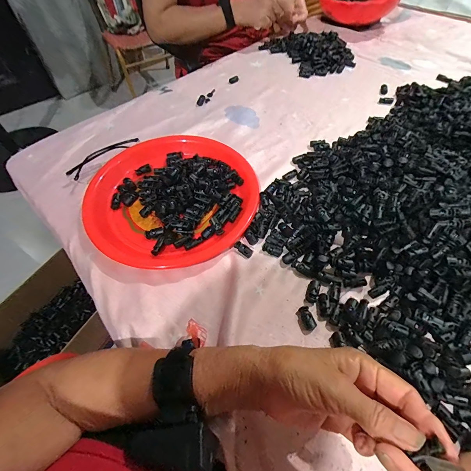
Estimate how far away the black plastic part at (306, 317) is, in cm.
33.4
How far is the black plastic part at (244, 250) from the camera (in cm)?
38.9
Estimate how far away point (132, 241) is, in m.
0.430
